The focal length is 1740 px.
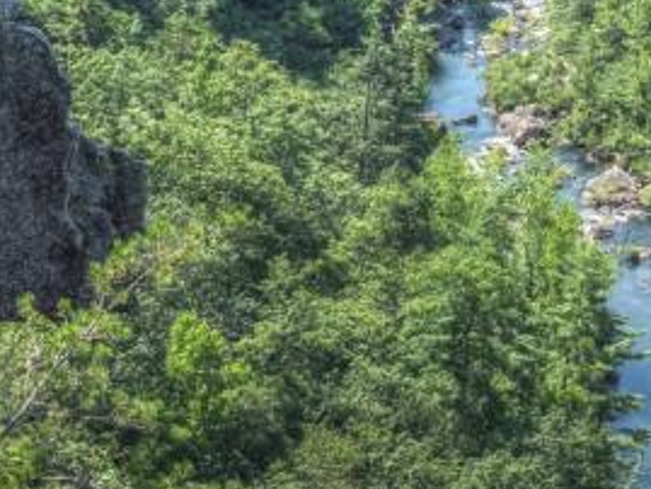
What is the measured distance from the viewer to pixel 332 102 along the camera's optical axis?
68788 mm

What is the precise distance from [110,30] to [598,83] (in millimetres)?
23391

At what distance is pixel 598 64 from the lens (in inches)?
3170

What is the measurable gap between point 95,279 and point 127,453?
17153 mm

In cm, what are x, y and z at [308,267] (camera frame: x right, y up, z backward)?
(-48, -65, -4931)

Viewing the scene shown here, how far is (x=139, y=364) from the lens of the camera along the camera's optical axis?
40.8 meters

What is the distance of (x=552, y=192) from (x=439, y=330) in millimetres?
18985

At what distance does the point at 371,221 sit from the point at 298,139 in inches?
242

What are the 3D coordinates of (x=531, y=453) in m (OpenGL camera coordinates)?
(4.99, -5.09, -43.05)

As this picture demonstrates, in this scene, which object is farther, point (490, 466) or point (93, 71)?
point (93, 71)

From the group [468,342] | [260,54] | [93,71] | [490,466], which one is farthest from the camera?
[260,54]

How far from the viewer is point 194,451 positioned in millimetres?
39578

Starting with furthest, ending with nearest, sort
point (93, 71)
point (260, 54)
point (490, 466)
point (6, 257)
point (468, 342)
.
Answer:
point (260, 54) > point (93, 71) > point (468, 342) > point (490, 466) > point (6, 257)

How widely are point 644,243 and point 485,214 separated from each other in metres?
10.3

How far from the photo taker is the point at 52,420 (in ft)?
90.7

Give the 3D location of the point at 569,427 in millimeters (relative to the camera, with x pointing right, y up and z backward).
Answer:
(6119, -4577, -44416)

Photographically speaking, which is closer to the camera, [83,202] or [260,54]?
[83,202]

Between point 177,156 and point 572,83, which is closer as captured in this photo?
point 177,156

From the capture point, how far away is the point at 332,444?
39414 millimetres

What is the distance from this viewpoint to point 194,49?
69245mm

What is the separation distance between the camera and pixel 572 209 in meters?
64.3

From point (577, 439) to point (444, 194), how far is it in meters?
18.9

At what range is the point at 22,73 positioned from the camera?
2006 cm
